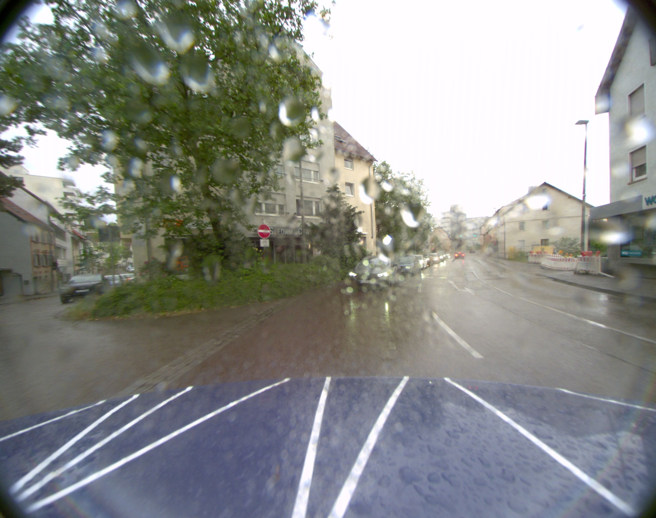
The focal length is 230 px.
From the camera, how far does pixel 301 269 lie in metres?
10.6

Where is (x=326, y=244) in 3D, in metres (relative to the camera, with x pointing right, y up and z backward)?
(-0.15, 1.05, -14.19)

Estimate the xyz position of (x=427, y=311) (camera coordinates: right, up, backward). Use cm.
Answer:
(286, -144, -668)

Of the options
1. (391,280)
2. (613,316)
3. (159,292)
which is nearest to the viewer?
(613,316)

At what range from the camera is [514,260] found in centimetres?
3194

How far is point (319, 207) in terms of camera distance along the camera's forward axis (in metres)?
17.7

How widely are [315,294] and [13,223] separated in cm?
3111

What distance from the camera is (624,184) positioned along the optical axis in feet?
38.0

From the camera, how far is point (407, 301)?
26.3 feet

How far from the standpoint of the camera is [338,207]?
556 inches

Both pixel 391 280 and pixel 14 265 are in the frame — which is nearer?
pixel 391 280

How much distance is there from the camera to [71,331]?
6447mm

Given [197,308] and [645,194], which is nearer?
[197,308]

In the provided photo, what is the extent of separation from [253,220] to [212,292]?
25.2ft

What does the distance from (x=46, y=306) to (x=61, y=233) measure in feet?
95.7

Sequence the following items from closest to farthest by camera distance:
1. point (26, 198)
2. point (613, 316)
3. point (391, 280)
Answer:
point (613, 316) → point (391, 280) → point (26, 198)

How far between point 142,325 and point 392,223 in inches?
1115

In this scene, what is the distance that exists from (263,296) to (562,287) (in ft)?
44.0

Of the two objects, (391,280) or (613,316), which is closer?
(613,316)

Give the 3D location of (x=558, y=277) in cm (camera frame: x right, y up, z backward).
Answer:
(1334, -94, -1338)

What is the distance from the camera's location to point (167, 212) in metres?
6.79

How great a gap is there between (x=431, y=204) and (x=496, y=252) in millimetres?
26493

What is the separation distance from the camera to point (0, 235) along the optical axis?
20.9m
